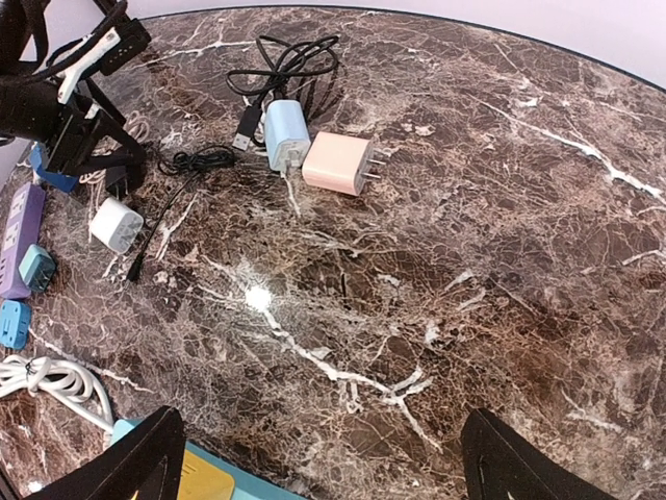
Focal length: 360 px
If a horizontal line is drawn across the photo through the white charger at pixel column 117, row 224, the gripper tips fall below it.
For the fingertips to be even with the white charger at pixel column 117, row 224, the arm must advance 21 centimetres.
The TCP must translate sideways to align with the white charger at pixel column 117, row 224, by 19 centimetres left.
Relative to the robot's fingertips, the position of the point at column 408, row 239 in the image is higher.
